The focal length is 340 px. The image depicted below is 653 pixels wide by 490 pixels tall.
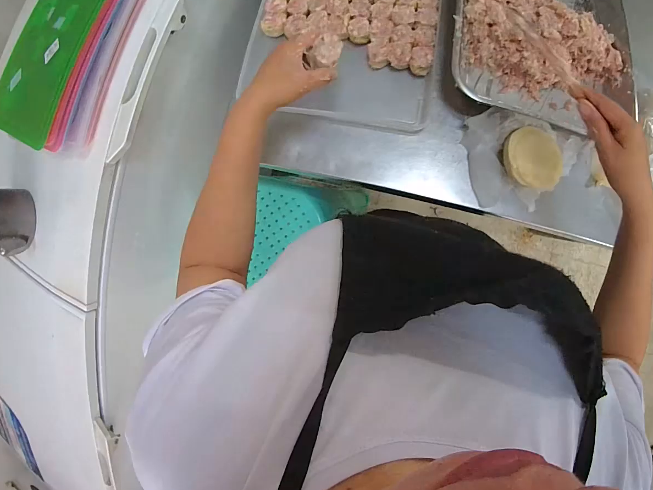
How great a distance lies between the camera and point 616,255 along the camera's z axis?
0.27 meters

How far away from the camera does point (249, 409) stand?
168 millimetres

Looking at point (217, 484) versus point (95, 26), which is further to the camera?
point (95, 26)

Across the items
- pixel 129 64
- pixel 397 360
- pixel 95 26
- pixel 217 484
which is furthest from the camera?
pixel 129 64

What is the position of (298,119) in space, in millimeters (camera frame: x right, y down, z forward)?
(-45, -196, 505)

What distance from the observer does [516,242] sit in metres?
1.25

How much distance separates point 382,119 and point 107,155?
43.3cm

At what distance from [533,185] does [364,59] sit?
32.6 centimetres

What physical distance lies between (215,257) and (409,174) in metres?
0.31

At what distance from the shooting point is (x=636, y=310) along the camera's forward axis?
24.1cm

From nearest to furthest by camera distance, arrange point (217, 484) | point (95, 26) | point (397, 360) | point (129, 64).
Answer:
point (217, 484), point (397, 360), point (95, 26), point (129, 64)

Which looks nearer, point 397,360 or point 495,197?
point 397,360

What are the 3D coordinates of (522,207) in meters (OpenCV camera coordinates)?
(0.305, -0.055, 0.463)

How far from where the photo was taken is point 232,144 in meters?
0.35

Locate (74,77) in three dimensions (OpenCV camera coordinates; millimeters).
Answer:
(-380, -241, 352)

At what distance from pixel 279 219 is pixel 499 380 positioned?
654mm

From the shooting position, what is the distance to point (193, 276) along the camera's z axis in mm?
348

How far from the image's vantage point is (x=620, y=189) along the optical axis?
0.785 ft

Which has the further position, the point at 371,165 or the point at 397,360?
the point at 371,165

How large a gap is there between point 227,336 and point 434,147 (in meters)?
0.42

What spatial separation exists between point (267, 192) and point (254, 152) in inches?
16.57

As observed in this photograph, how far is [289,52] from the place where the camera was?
1.113 ft

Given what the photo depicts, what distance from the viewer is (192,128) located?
62.2 cm
